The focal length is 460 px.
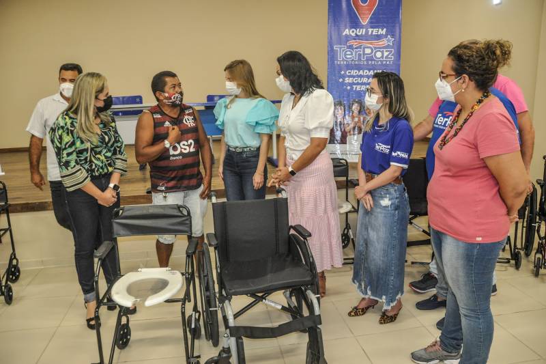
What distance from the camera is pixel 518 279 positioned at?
357 centimetres

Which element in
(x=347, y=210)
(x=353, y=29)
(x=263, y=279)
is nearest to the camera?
(x=263, y=279)

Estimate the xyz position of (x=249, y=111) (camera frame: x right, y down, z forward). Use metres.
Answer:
(-0.16, -0.49, 3.18)

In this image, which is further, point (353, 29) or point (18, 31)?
point (18, 31)

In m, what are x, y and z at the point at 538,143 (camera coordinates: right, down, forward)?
(3.20, -0.47, 5.53)

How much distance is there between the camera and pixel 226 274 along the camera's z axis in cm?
250

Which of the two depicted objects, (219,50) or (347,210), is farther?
(219,50)

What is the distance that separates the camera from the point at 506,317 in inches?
119

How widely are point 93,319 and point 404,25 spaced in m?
7.12

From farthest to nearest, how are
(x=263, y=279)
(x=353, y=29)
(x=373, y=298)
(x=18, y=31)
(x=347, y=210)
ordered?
1. (x=18, y=31)
2. (x=353, y=29)
3. (x=347, y=210)
4. (x=373, y=298)
5. (x=263, y=279)

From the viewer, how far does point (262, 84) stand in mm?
8469

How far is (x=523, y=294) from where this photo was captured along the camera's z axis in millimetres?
3318

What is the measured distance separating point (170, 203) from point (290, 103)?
1066 mm

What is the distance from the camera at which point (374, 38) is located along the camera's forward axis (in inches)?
189

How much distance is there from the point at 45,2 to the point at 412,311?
304 inches

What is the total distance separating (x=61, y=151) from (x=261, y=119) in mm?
1278

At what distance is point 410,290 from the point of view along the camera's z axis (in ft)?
11.3

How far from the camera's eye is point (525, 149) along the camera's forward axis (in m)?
2.85

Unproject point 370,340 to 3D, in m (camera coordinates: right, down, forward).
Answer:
(0.60, 0.96, 2.79)

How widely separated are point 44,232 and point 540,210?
4.20 m

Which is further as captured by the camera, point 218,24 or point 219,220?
point 218,24

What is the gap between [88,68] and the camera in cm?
808

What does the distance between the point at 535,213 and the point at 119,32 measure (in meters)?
7.06
